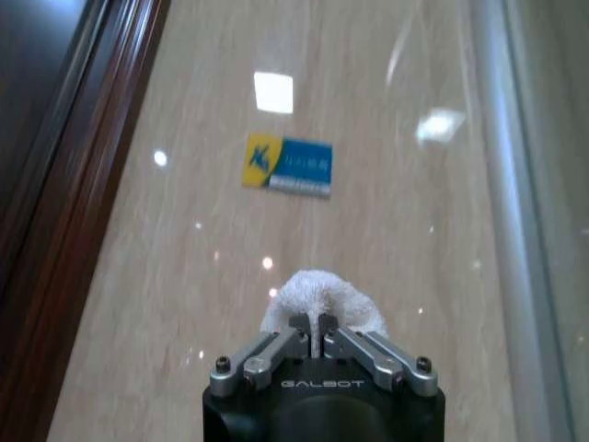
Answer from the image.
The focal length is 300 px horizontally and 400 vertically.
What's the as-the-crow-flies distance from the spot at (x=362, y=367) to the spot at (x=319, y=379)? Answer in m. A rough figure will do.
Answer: 0.02
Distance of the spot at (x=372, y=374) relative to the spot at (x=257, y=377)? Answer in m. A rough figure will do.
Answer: 0.05
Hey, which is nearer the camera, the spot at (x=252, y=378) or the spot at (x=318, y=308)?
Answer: spot at (x=252, y=378)
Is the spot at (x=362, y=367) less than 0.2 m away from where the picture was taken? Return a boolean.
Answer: true
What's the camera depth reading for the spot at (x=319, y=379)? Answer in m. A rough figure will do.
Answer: 0.13
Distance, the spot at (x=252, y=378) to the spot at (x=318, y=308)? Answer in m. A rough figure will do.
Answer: 0.07
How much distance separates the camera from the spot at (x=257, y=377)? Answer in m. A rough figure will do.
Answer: 0.12
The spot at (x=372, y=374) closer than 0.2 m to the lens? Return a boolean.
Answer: true
